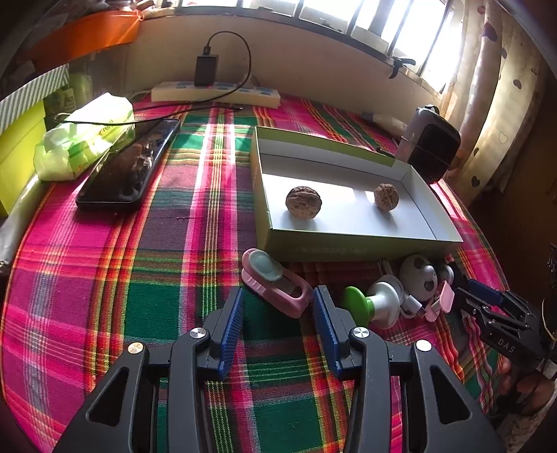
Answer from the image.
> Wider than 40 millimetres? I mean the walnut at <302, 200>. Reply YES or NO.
NO
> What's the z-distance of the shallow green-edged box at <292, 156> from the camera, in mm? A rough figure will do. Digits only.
243
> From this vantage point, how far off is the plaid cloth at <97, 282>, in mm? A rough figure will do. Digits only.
106
